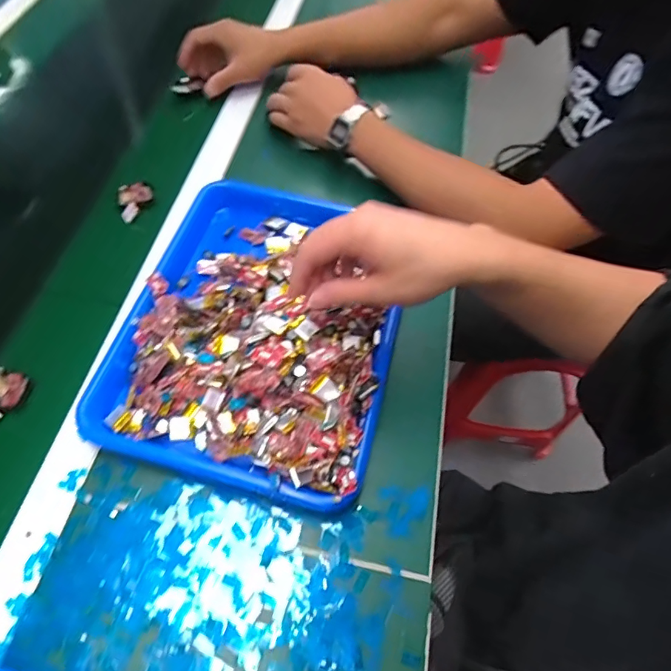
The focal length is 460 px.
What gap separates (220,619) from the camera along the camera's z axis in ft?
1.068

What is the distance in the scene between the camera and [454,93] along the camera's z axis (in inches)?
32.27

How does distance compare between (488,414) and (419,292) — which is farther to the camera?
(488,414)

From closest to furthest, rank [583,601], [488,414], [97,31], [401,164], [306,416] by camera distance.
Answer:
[583,601], [306,416], [401,164], [97,31], [488,414]

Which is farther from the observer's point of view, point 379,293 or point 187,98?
point 187,98

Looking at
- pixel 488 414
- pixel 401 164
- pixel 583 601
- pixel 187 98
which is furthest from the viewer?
pixel 488 414

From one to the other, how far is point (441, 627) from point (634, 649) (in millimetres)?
210

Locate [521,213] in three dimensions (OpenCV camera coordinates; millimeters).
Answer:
(195, -126, 527)

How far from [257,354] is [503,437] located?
2.708 ft

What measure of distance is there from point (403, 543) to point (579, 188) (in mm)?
398

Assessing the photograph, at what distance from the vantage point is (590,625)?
283 millimetres

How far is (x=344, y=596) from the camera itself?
0.345m

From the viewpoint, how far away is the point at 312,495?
35.5 centimetres

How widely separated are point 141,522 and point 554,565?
0.322 meters

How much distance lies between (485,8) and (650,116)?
0.356m

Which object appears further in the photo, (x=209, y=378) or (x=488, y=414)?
(x=488, y=414)

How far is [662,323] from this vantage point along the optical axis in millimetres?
356

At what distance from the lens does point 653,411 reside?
36.7cm

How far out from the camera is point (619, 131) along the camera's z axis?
480 mm

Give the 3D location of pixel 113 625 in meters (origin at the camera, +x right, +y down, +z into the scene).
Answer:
(-0.166, 0.216, 0.314)

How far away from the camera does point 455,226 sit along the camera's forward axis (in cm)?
35.4

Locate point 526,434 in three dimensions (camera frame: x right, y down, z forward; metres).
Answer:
(0.425, 0.227, 1.061)

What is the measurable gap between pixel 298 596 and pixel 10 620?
0.214 m
